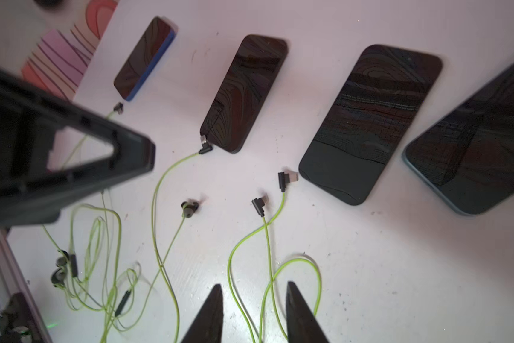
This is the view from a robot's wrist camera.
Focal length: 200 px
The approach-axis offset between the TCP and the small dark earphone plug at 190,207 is 16 centimeters.
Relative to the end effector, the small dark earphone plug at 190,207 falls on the left.
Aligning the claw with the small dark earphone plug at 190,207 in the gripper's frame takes 9 centimeters to the left and 6 centimeters down.
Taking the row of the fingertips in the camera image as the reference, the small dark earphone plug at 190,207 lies above it.
